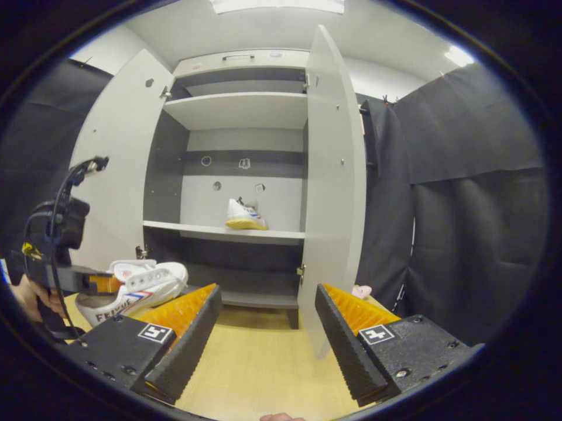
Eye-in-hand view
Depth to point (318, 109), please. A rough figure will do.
Approx. 35 cm
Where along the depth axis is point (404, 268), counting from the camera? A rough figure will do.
Approx. 95 cm
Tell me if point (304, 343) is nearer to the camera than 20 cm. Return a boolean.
False
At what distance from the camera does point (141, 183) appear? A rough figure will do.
Approx. 42 cm
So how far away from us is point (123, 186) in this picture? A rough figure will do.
Approx. 34 cm
